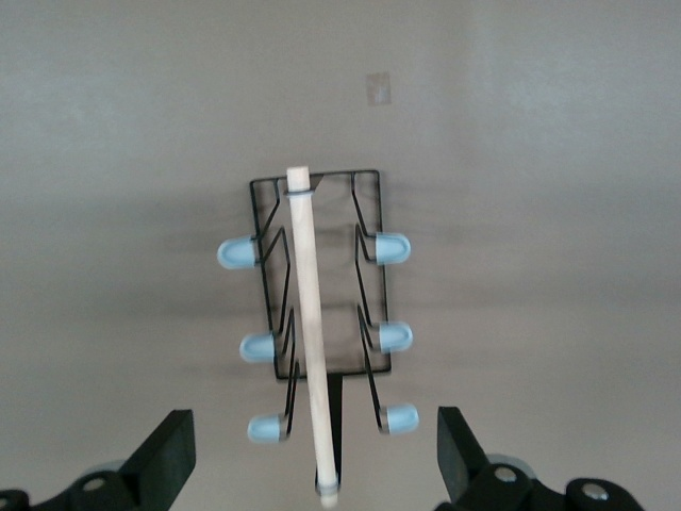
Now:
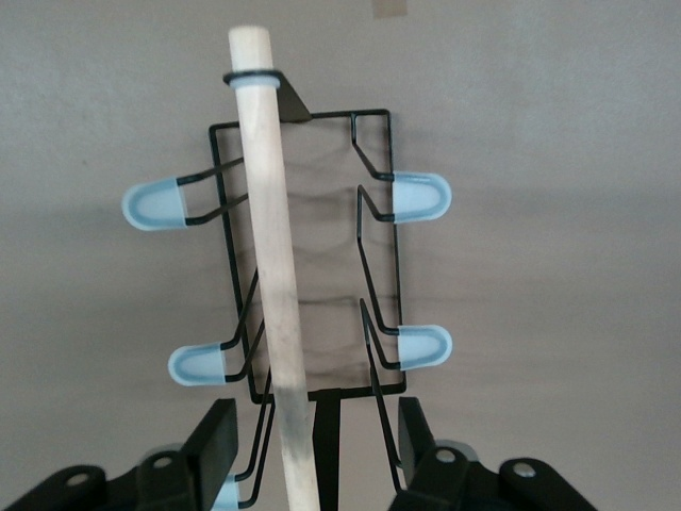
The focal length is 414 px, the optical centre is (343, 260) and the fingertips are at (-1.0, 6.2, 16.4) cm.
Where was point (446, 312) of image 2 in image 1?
[419, 312]
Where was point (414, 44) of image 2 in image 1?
[396, 123]
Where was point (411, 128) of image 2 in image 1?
[394, 181]
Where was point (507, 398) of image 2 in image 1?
[462, 376]
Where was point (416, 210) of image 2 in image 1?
[390, 256]
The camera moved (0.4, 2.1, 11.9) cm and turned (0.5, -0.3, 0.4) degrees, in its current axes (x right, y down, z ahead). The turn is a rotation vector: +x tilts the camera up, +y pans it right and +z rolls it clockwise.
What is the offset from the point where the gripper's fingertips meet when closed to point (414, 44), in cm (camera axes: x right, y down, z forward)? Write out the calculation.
Same point in image 1: (396, 123)
Lens distortion: small
Corrected for the turn = (396, 123) rotated by (-0.5, 0.3, -0.4) degrees = (397, 127)
Shift in y = 127 - 44 = 83 px
Pixels from centre = 127 - 260 = -133 px
Depth = (focal length * move down - pixels from centre * move ahead) / shift = (414 * 2.1 - (-133) * 11.9) / 83 = (869.4 - (-1582.7)) / 83 = 2452.1 / 83 = 29.5 cm
Right of the camera = (x - centre x) * depth / focal length = (414 - 343) * 29.5 / 414 = 5.1 cm
Down from the camera = (y - centre y) * depth / focal length = (44 - 260) * 29.5 / 414 = -15.4 cm
Offset = (right, down, depth) - fingertips = (5.1, -15.4, 29.5) - (-1.0, 6.2, 16.4) = (6.1, -21.6, 13.1) cm
If I closed now, would that point be between the fingertips? no
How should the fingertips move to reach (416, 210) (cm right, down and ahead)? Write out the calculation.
Same point in image 1: (390, 256)
Lens distortion: small
Corrected for the turn = (390, 256) rotated by (-0.5, 0.3, -0.4) degrees = (392, 259)
Shift in y = 259 - 210 = 49 px
Pixels from centre = 259 - 260 = -1 px
Depth = (focal length * move down - pixels from centre * move ahead) / shift = (414 * 2.1 - (-1) * 11.9) / 49 = (869.4 - (-11.9)) / 49 = 881.3 / 49 = 18.0 cm
Right of the camera = (x - centre x) * depth / focal length = (416 - 343) * 18.0 / 414 = 3.2 cm
Down from the camera = (y - centre y) * depth / focal length = (210 - 260) * 18.0 / 414 = -2.2 cm
Offset = (right, down, depth) - fingertips = (3.2, -2.2, 18.0) - (-1.0, 6.2, 16.4) = (4.2, -8.4, 1.6) cm
If I closed now, would that point be between the fingertips? no
